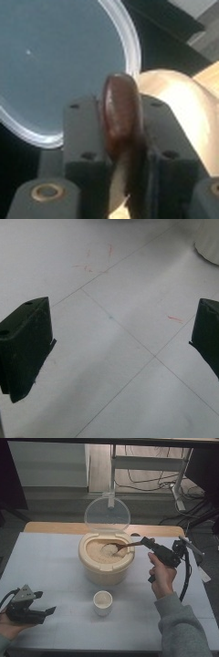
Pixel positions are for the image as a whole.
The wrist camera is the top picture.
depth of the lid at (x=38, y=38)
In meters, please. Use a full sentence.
Measured from the camera, the lid at (x=38, y=38) is 0.236 m away.
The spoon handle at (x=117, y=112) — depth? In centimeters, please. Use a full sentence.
From the lens, the spoon handle at (x=117, y=112) is about 9.0 cm away.
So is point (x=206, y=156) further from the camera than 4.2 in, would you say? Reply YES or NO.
YES
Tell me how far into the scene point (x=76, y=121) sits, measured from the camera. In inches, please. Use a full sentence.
The depth of point (x=76, y=121) is 3.8 in.
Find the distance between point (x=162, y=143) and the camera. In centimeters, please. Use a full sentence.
Seen from the camera, point (x=162, y=143) lies at a depth of 8.5 cm.
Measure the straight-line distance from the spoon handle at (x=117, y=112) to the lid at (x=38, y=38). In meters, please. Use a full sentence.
As the crow flies, the spoon handle at (x=117, y=112) to the lid at (x=38, y=38) is 0.158 m.
